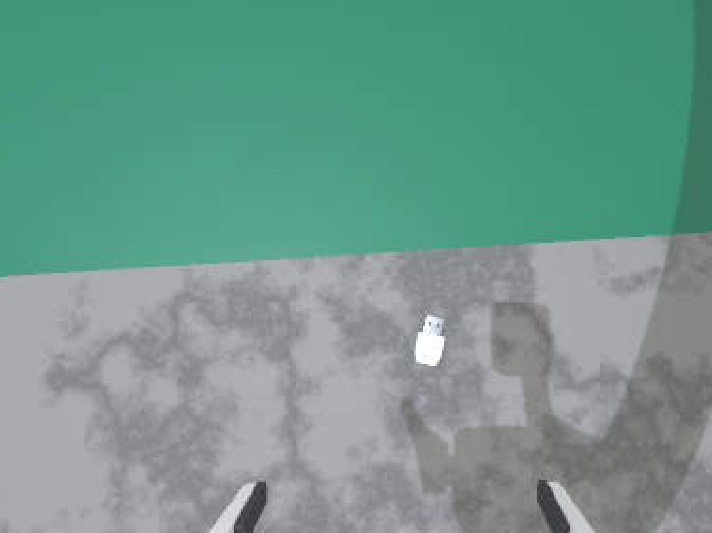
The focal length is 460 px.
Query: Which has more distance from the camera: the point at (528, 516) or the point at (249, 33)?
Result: the point at (249, 33)
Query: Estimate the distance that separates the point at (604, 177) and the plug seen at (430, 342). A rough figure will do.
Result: 18 centimetres
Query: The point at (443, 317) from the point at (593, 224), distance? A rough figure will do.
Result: 13 centimetres
